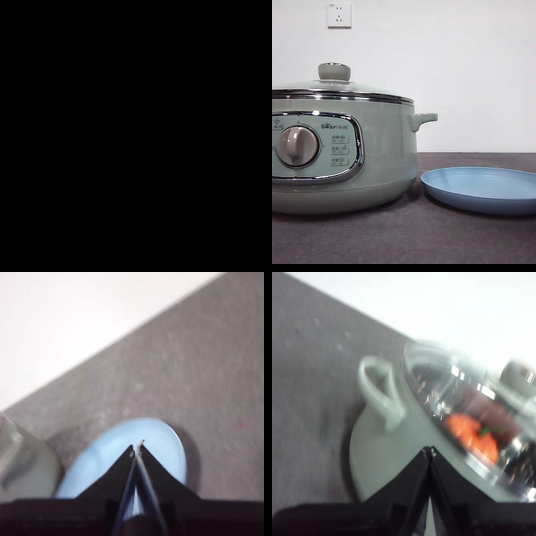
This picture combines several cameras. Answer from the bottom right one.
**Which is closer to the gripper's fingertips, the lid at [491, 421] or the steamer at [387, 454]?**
steamer

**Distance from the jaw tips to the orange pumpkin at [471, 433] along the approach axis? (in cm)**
16

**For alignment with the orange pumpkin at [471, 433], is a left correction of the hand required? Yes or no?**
No

